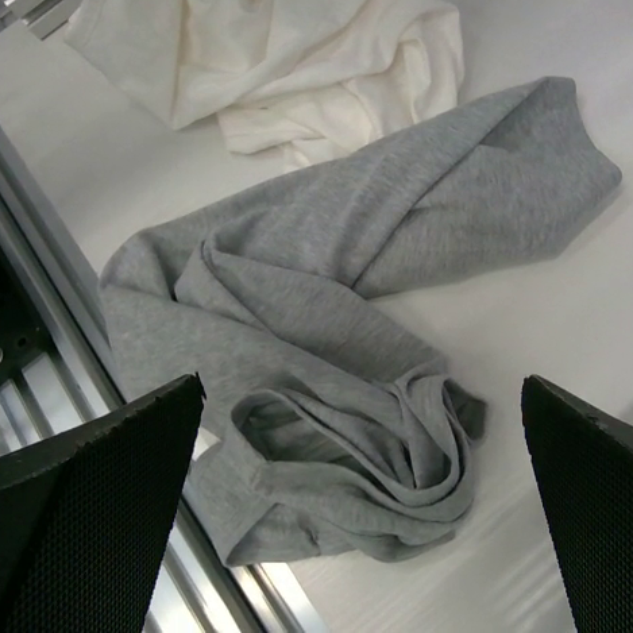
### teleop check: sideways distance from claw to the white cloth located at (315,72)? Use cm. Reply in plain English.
From here, 3.4 centimeters left.

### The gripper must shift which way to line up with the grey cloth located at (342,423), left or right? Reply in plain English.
Left, no doubt.

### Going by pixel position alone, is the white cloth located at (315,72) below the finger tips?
No.

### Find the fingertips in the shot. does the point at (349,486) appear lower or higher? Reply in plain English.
The point at (349,486) is lower in the shot.

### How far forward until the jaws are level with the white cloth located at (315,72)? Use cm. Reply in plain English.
Approximately 28.2 centimeters.

